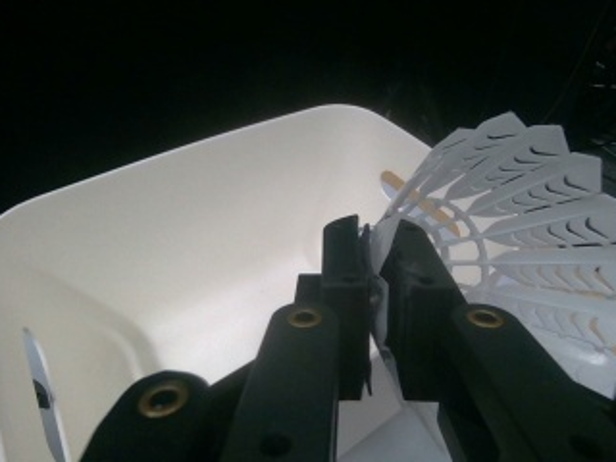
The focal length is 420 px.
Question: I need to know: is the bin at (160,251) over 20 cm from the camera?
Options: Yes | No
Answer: Yes

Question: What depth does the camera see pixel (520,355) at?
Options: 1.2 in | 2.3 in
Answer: 2.3 in

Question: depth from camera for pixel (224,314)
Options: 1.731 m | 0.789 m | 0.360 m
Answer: 0.360 m

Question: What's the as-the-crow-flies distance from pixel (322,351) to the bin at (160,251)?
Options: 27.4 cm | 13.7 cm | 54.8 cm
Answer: 27.4 cm

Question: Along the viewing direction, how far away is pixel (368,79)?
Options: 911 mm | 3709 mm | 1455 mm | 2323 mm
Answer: 1455 mm

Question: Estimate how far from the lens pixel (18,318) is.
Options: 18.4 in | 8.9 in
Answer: 8.9 in

